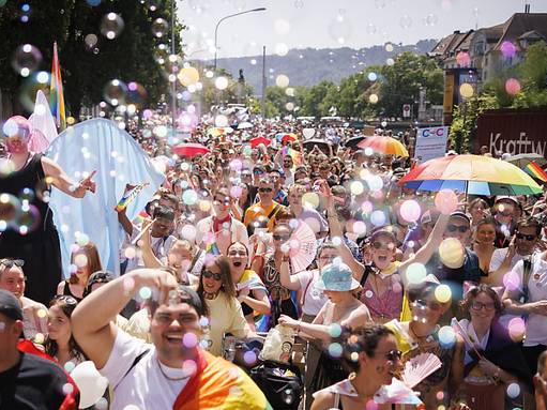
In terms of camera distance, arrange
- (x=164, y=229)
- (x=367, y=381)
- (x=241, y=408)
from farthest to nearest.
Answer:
(x=164, y=229)
(x=367, y=381)
(x=241, y=408)

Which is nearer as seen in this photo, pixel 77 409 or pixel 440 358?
pixel 77 409

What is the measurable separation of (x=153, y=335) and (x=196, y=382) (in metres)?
0.25

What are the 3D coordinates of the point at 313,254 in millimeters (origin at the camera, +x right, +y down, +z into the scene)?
(339, 422, 5727)

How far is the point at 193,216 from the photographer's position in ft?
24.5

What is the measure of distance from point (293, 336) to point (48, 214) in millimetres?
1988

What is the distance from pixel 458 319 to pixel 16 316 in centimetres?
300

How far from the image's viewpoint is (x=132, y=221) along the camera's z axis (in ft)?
21.3

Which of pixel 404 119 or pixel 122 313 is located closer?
pixel 122 313

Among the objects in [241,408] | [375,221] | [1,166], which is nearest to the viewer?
[241,408]

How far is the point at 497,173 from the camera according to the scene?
5943mm

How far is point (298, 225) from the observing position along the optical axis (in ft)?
21.0

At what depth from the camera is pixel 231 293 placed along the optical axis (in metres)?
4.57

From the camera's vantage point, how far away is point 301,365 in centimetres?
447

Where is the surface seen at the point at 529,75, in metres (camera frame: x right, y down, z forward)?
(8.95, -4.54, 23.58)

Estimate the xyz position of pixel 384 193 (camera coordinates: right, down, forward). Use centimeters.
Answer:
(152, -16, 913)

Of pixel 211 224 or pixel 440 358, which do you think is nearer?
pixel 440 358

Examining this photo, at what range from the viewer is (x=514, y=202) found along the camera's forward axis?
6.67 meters

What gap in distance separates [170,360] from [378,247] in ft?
8.50

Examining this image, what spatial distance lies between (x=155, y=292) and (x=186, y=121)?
2387 centimetres

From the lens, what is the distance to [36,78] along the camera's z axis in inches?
984

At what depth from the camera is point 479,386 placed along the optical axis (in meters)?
3.92

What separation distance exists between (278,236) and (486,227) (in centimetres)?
170
